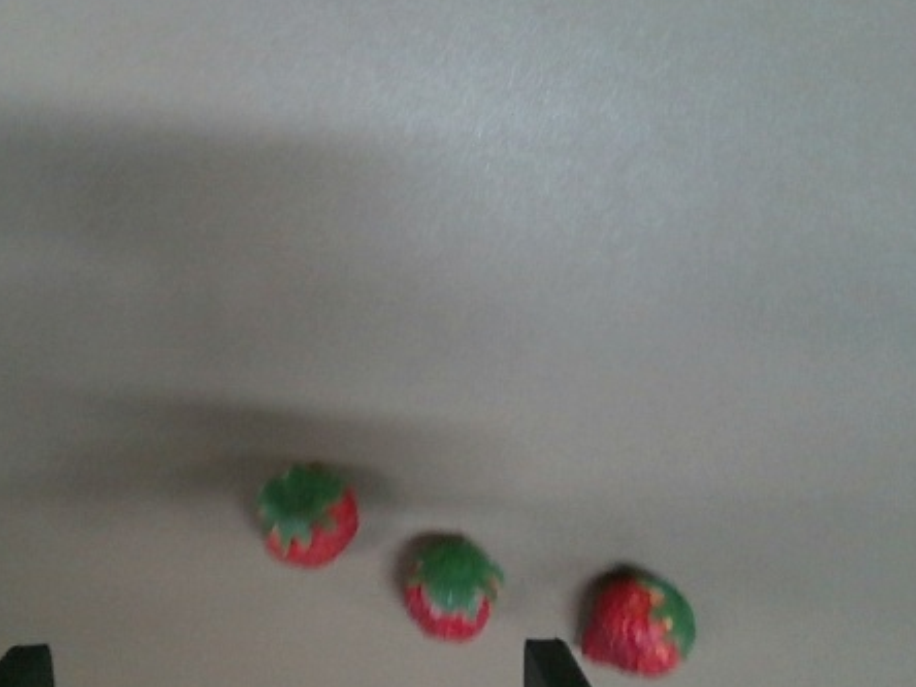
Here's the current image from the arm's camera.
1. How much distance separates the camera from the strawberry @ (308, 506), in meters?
~0.246 meters
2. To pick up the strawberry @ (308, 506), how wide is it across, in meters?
~0.029 meters
